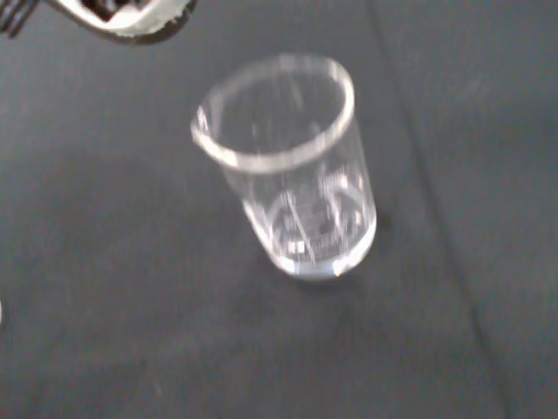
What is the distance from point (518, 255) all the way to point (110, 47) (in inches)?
15.52

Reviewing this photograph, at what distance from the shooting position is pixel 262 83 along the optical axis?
0.834 ft

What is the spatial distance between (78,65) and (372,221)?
339 millimetres

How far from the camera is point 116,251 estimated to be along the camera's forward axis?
0.33 m

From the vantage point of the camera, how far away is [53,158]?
0.41m

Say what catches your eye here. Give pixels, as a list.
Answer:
- beaker [293,196]

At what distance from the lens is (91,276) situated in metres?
0.33

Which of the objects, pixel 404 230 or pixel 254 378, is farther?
pixel 404 230

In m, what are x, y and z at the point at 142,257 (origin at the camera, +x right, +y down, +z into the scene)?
(-0.084, 0.028, 0.324)

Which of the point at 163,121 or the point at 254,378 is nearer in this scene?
the point at 254,378

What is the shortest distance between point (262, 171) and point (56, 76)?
0.35 m

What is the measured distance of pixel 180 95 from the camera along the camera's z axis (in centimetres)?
41.9

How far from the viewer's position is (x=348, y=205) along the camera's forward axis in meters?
0.25

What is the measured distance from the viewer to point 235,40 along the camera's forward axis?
44.7 cm

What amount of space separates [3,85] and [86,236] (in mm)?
241

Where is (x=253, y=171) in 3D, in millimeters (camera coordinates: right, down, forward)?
(-12, -16, 219)

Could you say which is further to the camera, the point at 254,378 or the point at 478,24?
the point at 478,24

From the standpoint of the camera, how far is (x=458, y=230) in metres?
0.28
